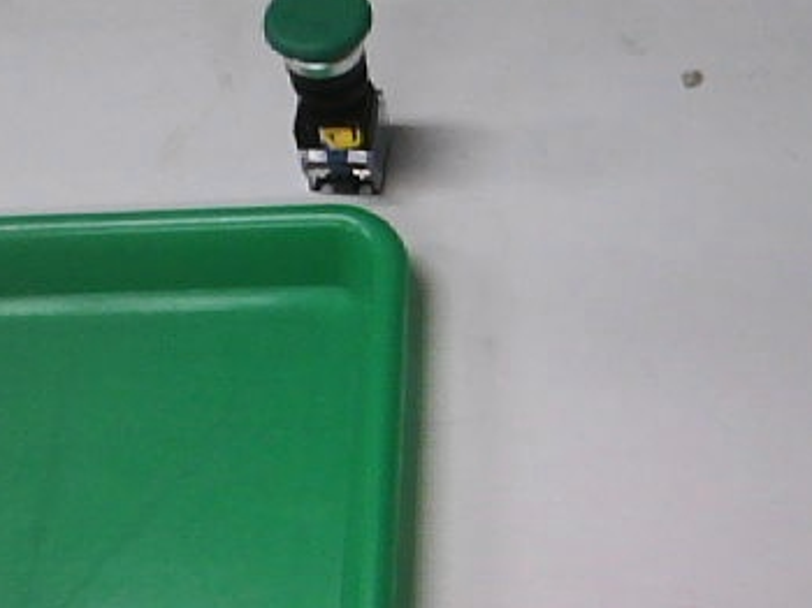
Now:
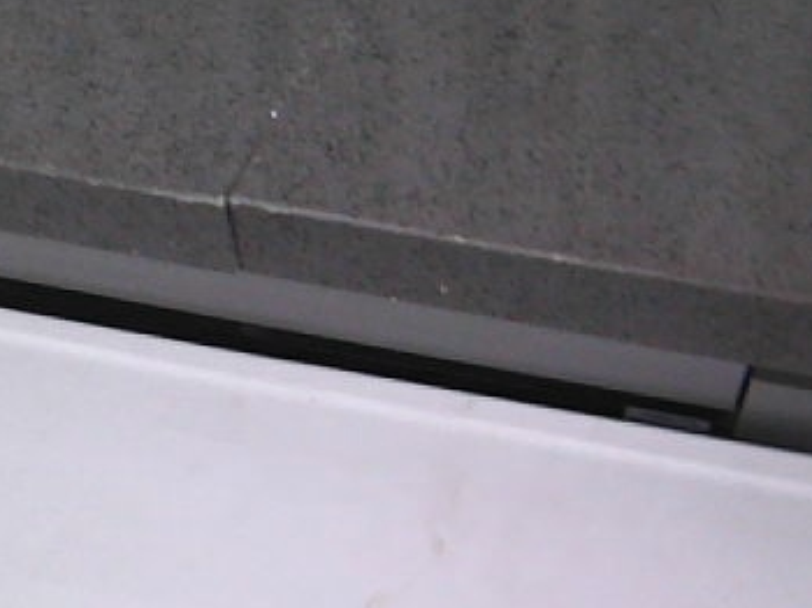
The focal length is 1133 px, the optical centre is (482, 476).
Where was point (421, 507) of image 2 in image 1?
[203, 52]
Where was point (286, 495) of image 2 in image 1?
[70, 68]
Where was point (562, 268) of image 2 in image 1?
out of view
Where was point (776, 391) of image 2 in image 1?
out of view
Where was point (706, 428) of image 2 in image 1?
out of view
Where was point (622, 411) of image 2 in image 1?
out of view
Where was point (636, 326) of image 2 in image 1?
out of view
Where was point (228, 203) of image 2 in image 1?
out of view
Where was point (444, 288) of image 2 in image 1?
out of view
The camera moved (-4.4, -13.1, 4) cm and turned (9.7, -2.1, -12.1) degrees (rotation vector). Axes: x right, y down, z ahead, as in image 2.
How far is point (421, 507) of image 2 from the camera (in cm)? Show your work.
Match in image 1: (203, 52)
Lens distortion: small
With the camera's turn undone = (203, 52) rotated by (-9.7, 2.1, 12.1) degrees = (329, 219)
Parallax in y = 219 - 507 = -288 px
Pixels from centre = 219 - 476 = -257 px
Depth = (focal length · move down - pixels from centre · move ahead) / parallax = (1133 · (-13.1) - (-257) · 4) / (-288) = (-14842.3 - (-1028)) / (-288) = -13814.3 / (-288) = 48.0 cm
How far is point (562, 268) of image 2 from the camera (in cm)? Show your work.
Match in image 1: out of view, so can't triangulate
Depth ≈ 44.7 cm
